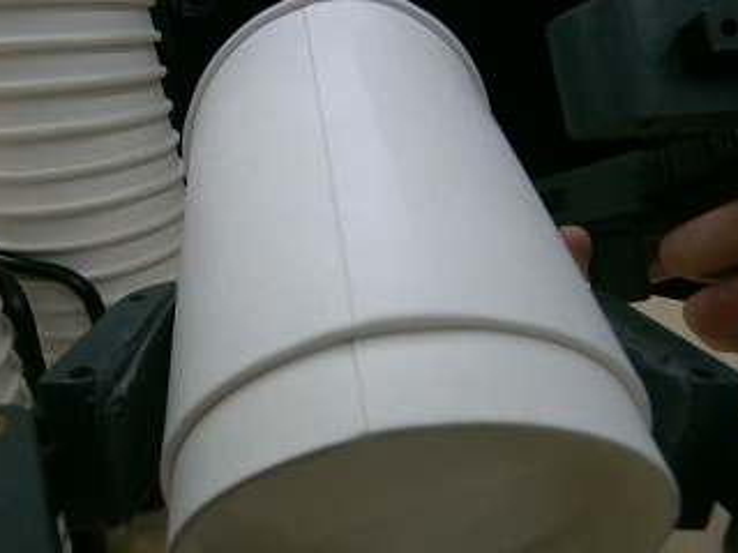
Does the gap between the lens and the cup at <388, 286> exceed 8 cm?
No
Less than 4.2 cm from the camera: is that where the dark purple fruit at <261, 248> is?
This photo doesn't show any dark purple fruit.
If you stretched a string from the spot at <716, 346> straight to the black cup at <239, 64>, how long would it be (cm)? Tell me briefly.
I don't see any black cup in this image.
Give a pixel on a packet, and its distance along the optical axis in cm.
I don't see a packet.
The spot at <616, 74> — depth (cm)? Tell me briefly.
The camera is 8.3 cm from the spot at <616, 74>.
